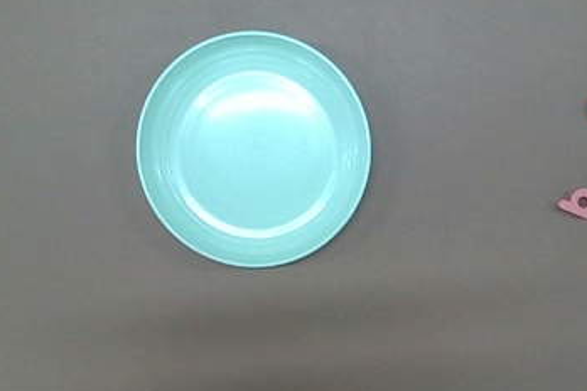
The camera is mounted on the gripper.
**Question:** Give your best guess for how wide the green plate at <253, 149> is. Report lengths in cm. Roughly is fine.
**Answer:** 20 centimetres

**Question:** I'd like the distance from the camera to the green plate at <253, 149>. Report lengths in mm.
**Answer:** 571 millimetres

